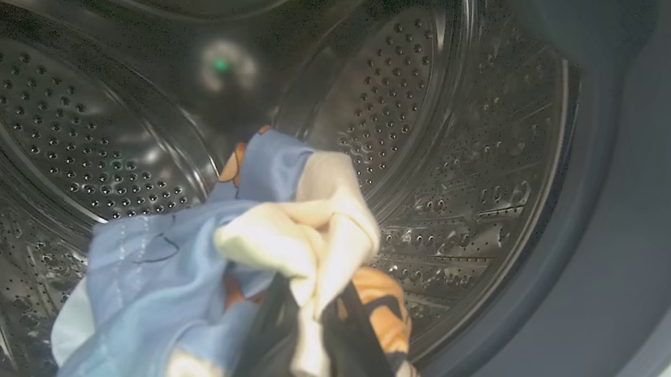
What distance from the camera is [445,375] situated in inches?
9.63

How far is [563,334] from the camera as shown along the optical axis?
0.605ft

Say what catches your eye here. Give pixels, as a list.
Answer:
- clothes (259, 242)

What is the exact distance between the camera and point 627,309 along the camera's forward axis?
6.10 inches

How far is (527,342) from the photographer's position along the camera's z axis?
204mm

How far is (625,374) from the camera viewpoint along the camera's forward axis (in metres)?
0.152

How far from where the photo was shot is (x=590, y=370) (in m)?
0.167
